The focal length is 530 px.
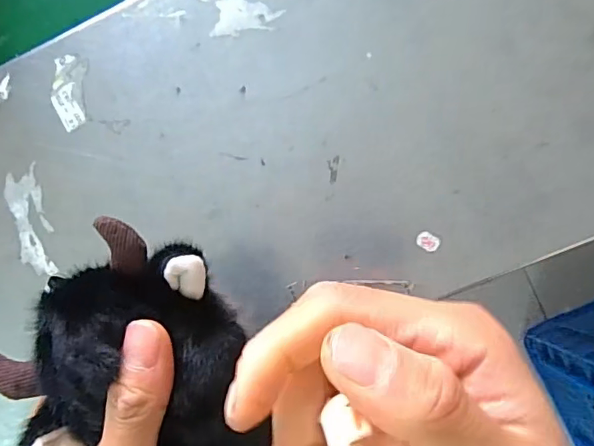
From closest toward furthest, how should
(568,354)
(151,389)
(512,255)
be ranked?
(151,389) → (512,255) → (568,354)

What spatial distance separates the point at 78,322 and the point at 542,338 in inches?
34.65

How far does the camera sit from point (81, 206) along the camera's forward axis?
322mm

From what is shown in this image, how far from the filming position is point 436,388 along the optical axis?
13.4 centimetres

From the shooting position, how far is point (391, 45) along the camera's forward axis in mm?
317

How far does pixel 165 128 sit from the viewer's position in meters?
0.323

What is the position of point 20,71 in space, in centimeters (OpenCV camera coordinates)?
(-17.6, -9.5, 33.0)

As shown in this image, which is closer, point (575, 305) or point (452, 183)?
point (452, 183)

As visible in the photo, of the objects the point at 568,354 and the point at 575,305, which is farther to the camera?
the point at 575,305

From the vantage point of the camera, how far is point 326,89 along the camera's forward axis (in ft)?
1.047

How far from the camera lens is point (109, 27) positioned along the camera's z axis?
12.94 inches

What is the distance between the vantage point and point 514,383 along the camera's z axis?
158 millimetres

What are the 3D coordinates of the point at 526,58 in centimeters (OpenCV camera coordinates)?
(12.6, -9.0, 31.0)

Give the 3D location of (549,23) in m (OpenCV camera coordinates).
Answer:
(0.138, -0.108, 0.311)

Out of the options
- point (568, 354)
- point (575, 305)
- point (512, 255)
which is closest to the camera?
point (512, 255)

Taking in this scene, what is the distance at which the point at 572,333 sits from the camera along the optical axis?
0.842 metres

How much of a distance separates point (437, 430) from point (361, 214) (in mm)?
189

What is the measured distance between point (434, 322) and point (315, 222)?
0.158m

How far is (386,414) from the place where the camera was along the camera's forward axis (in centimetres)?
13.3

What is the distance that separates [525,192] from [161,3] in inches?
9.42

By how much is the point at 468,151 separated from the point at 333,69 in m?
0.091

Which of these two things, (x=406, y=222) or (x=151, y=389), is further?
(x=406, y=222)

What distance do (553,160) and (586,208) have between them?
3.1 centimetres
